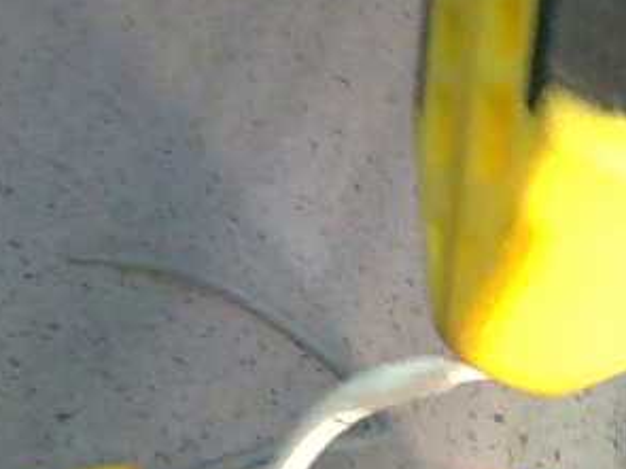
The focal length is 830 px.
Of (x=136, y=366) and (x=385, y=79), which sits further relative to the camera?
(x=385, y=79)

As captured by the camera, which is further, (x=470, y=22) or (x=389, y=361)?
(x=389, y=361)

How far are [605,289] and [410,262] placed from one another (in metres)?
0.233

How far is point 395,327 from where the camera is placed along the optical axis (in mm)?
298

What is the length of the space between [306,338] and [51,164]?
0.427 feet

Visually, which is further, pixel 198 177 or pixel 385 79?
pixel 385 79

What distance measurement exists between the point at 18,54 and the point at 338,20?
0.152 meters

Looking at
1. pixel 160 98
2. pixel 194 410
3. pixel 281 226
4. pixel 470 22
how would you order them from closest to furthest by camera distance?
1. pixel 470 22
2. pixel 194 410
3. pixel 281 226
4. pixel 160 98

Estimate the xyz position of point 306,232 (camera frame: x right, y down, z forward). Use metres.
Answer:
(-0.003, -0.001, 0.322)

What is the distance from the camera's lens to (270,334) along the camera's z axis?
0.965ft

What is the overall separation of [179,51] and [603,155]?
329 millimetres

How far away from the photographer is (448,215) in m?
0.102

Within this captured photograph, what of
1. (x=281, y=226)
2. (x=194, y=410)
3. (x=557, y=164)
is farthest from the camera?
(x=281, y=226)

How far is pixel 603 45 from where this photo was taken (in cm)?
7.3

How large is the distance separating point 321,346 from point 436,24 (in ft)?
0.628

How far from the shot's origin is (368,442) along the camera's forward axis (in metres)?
0.272

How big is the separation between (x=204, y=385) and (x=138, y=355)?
0.085 ft

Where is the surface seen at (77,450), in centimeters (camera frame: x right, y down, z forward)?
(-7.6, 6.9, 26.4)

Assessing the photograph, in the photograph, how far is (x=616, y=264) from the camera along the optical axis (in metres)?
0.082

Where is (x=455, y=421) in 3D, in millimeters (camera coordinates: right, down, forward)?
(47, 62, 278)

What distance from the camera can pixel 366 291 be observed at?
0.307 metres

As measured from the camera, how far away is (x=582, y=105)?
0.239 feet

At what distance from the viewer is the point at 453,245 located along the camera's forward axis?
3.90 inches
